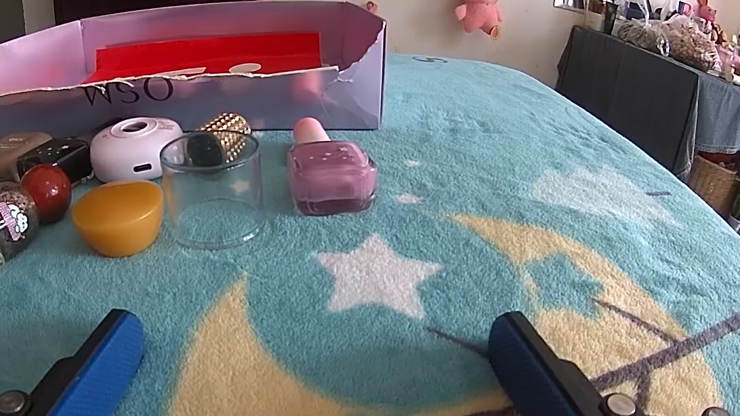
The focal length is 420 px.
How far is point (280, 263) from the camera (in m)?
0.14
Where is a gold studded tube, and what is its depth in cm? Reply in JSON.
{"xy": [224, 125], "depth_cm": 20.0}
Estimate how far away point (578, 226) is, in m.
0.16
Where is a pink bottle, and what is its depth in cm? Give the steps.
Location: (332, 177)
Edges: (287, 166), (377, 166)
Apparent span = 377 − 287 = 90 px
True span ≈ 3.7 cm
Distance from the camera = focal length × true span ÷ apparent span = 420 × 3.7 ÷ 90 = 17.3 cm
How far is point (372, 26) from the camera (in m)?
0.27
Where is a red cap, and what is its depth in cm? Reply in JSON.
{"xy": [47, 192], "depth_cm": 15.0}
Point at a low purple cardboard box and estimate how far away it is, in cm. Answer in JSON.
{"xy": [362, 80], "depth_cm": 23.3}
